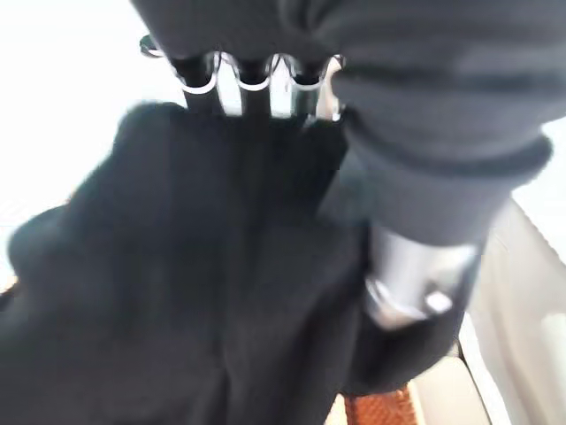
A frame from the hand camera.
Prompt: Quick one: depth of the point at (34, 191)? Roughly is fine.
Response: It's roughly 62 centimeters from the lens.

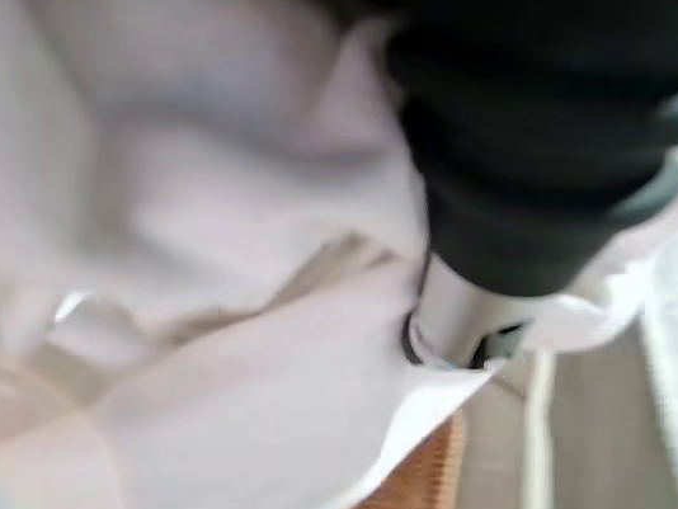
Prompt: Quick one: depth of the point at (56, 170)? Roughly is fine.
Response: It's roughly 9 centimeters from the lens.

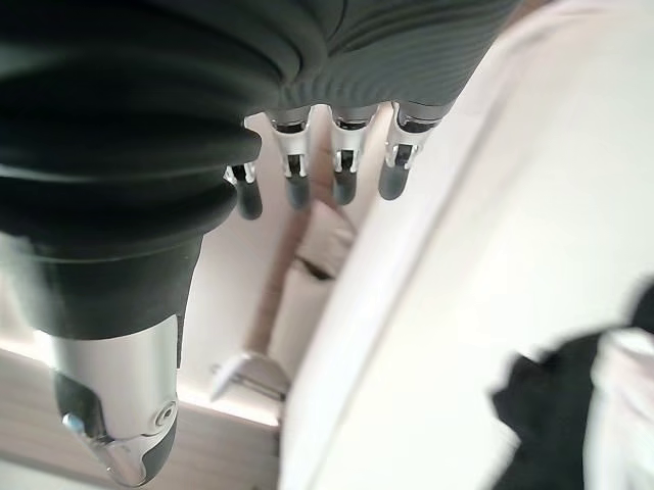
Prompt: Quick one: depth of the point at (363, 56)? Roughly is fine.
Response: It's roughly 7 centimeters from the lens.

